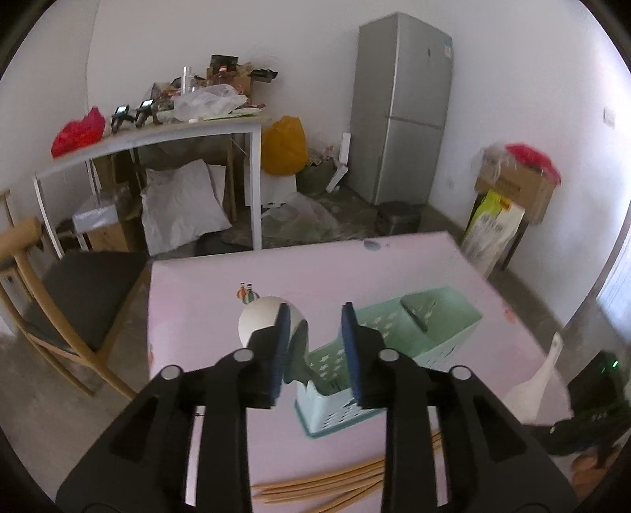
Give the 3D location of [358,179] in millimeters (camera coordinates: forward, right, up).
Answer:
(2000, 354, 616)

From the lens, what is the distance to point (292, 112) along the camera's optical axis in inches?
69.15

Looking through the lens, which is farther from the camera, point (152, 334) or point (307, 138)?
point (307, 138)

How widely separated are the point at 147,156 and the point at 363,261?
189.3 centimetres

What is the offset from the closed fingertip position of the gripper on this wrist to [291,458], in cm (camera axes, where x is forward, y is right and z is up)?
(5.6, -2.7, -18.6)

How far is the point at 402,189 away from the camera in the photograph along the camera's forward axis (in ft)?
6.08

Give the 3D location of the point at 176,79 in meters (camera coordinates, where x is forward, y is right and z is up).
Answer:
(1.224, -1.038, 1.271)

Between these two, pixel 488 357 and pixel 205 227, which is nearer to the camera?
pixel 488 357

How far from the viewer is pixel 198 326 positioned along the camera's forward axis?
321 mm

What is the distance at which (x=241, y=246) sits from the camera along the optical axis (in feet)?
4.28

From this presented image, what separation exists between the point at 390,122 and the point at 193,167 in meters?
1.32

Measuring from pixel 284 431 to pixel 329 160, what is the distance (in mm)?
1917

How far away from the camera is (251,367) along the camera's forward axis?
0.07m

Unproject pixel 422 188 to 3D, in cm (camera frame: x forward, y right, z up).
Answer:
(192.3, 91.5, 54.6)

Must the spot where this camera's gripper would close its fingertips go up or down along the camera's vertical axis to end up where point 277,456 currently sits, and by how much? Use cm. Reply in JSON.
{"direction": "down", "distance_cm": 18.4}

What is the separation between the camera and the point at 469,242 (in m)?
1.16

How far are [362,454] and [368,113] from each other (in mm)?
2002

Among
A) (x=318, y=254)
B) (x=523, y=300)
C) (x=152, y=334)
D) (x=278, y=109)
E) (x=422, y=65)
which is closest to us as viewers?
(x=152, y=334)

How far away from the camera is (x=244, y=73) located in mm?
1327

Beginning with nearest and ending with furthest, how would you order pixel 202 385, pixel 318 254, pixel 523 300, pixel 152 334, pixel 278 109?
pixel 202 385 → pixel 152 334 → pixel 318 254 → pixel 523 300 → pixel 278 109

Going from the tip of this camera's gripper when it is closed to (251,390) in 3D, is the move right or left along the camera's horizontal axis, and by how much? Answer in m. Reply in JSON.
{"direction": "left", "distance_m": 0.020}

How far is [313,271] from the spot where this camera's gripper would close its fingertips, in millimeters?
329

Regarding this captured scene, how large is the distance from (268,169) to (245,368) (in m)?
1.63

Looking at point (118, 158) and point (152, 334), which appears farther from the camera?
point (118, 158)

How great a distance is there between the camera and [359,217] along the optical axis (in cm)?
174.1

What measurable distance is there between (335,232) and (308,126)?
3.415ft

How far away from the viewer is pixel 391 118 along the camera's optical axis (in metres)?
1.46
